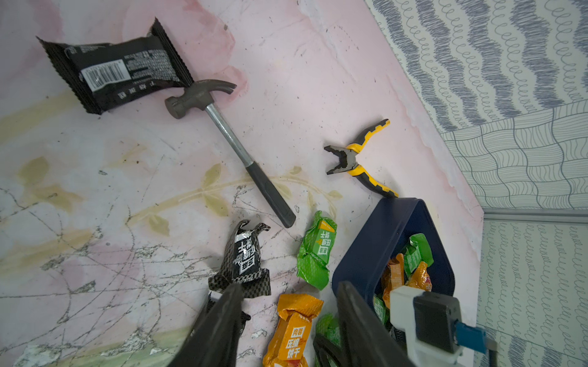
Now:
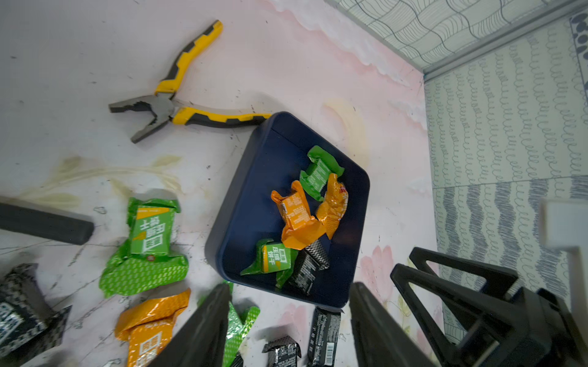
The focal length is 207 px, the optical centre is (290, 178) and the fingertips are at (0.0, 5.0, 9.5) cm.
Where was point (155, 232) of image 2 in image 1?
[325, 243]
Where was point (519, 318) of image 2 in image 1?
out of view
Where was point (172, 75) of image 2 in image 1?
[359, 142]
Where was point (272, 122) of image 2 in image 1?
[415, 205]
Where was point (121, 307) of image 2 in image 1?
[281, 289]
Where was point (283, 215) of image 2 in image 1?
[386, 277]
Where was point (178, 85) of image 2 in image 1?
[360, 150]
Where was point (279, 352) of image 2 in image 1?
out of view
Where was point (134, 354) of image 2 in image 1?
[288, 335]
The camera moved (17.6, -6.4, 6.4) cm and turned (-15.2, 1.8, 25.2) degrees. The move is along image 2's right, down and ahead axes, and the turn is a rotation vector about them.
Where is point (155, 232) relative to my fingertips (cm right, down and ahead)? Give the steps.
Match in image 1: (325, 243)
Lens distortion: small
Without the rotation = (325, 243) rotated by (15.2, -1.8, -25.2) degrees = (329, 169)
Parallax in x = 329 − 155 = 174 px
Pixels from centre = 329 − 290 = 39 px
Depth = (focal length × move right − pixels from centre × move ahead) / parallax = (207 × 17.6 − 39 × 6.4) / 174 = (3643.2 − 249.6) / 174 = 3393.6 / 174 = 19.5 cm
Right of the camera ≈ -12.7 cm
Down from the camera ≈ 4.8 cm
Offset = (right, down, depth) − fingertips = (-12.7, 4.8, 19.5) − (0.0, 5.0, 9.5) = (-12.7, -0.2, 10.0) cm
Between the fingers? no
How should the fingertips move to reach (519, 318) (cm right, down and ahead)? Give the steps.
Match in image 1: out of view, so can't triangulate
Estimated depth ≈ 13.1 cm
Right of the camera ≈ 14.6 cm
Down from the camera ≈ 8.3 cm
Offset = (right, down, depth) − fingertips = (14.6, 8.3, 13.1) − (0.0, 5.0, 9.5) = (14.6, 3.3, 3.6) cm
Between the fingers? no
